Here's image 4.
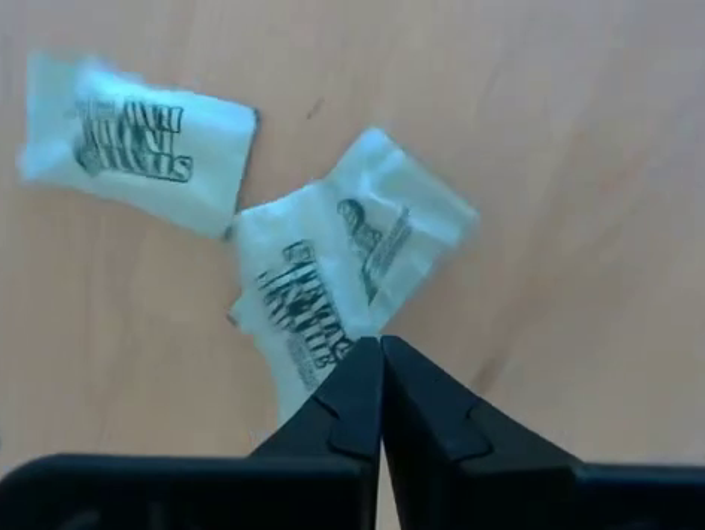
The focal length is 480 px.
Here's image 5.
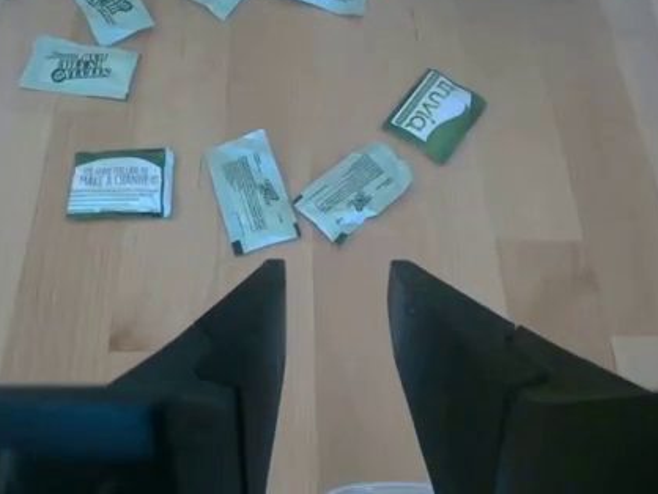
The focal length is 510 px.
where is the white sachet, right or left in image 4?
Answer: left
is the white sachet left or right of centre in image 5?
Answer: left
